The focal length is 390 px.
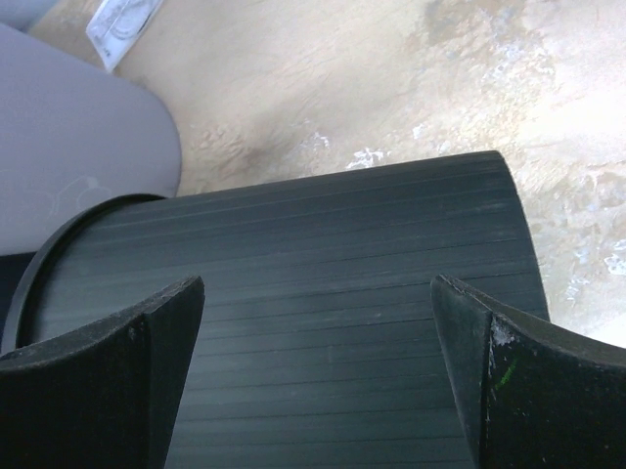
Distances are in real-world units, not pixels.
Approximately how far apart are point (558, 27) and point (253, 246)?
0.281m

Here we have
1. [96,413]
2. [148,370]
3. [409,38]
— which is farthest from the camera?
[409,38]

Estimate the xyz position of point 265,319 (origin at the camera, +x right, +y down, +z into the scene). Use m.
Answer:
(-0.027, 0.041, 0.196)

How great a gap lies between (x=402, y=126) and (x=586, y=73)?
13.9cm

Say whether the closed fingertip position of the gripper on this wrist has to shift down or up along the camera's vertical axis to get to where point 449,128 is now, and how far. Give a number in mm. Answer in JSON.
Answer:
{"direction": "up", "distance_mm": 110}

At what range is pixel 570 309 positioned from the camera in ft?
0.955

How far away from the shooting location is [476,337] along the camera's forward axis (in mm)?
106

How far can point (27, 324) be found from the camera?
22.5 centimetres

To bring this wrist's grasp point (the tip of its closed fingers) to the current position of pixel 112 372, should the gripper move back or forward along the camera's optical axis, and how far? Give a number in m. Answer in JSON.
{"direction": "back", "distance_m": 0.065}

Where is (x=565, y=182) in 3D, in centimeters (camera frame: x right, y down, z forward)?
(18.7, -4.4, 28.8)

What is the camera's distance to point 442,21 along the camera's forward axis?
32.1 centimetres

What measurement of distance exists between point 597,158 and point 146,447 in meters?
0.328

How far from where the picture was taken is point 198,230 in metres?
0.219

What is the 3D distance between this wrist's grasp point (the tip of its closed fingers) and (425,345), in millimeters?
64

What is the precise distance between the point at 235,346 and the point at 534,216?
9.70 inches

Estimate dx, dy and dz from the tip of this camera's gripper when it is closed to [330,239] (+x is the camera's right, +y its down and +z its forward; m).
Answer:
(0.007, -0.016, 0.050)

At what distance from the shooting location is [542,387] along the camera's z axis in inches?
2.96

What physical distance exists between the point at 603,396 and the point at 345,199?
158 millimetres

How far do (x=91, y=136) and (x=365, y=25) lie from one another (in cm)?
27.0

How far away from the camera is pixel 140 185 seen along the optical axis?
407 mm

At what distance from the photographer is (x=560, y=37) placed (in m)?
0.285

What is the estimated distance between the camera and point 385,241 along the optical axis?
192mm

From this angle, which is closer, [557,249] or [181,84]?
[557,249]

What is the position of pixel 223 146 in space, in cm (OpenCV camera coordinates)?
(-10.7, -10.4, 42.6)

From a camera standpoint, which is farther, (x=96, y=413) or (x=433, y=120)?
(x=433, y=120)

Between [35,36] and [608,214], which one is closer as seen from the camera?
[608,214]

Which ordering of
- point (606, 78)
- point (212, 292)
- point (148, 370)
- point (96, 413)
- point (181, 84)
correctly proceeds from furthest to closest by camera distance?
1. point (181, 84)
2. point (606, 78)
3. point (212, 292)
4. point (148, 370)
5. point (96, 413)
